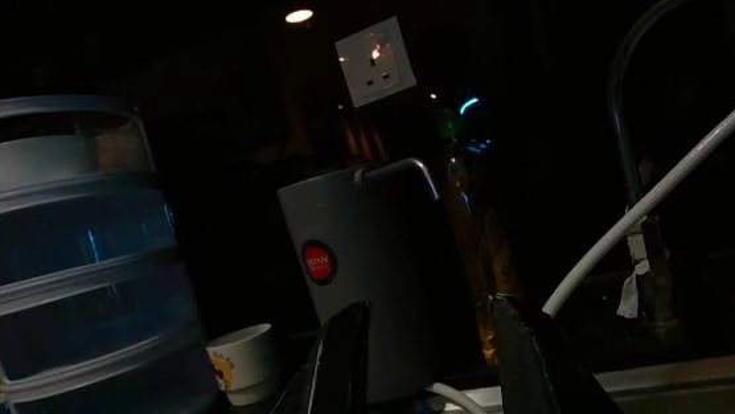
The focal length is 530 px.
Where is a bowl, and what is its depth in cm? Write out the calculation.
Position in the image: (54, 158)
Endpoints: (28, 137), (37, 183)
Size in pixels = √((37 - 28)² + (183 - 137)²) = 47 px
True size ≈ 5.3 cm
Depth = focal length · true size / size in pixels = 530 · 5.3 / 47 = 59.8 cm
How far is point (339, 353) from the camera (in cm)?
8.4
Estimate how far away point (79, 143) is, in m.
0.611
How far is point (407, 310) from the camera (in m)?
0.552
